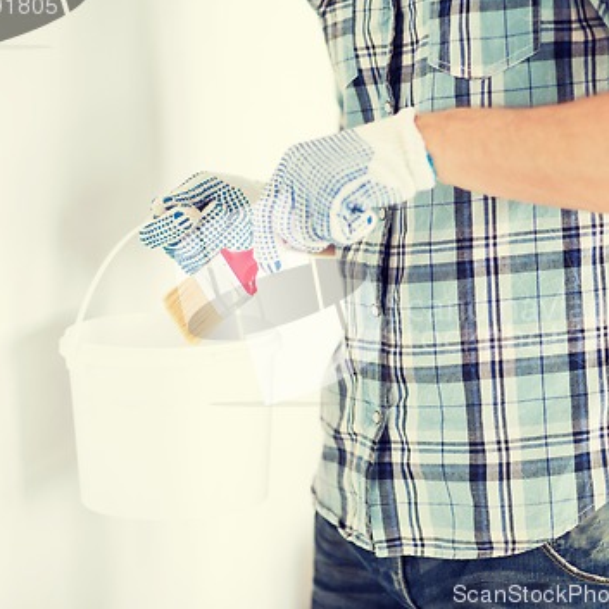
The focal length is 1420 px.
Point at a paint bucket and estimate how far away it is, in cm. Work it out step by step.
Position in the image: (164, 416)
Edge pixels: (81, 306), (237, 509)
Apparent span = √((237 - 81)² + (509 - 306)²) = 256 px
Actual span ≈ 25.8 cm
Depth = focal length · actual span / apparent span = 1420 · 25.8 / 256 = 143.1 cm
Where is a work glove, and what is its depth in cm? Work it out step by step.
Position in the image: (339, 187)
Edge pixels: (254, 245), (420, 137)
Apparent span = √((420 - 254)² + (245 - 137)²) = 198 px
Actual span ≈ 17.9 cm
Depth = focal length · actual span / apparent span = 1420 · 17.9 / 198 = 128.4 cm
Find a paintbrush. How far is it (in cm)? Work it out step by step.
Position in the image: (225, 290)
Edge pixels: (169, 314), (332, 247)
Apparent span = √((332 - 169)² + (314 - 247)²) = 176 px
Actual span ≈ 18.2 cm
Depth = focal length · actual span / apparent span = 1420 · 18.2 / 176 = 146.8 cm
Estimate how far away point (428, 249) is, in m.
1.350
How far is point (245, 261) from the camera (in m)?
1.438
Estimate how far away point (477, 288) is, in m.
1.332
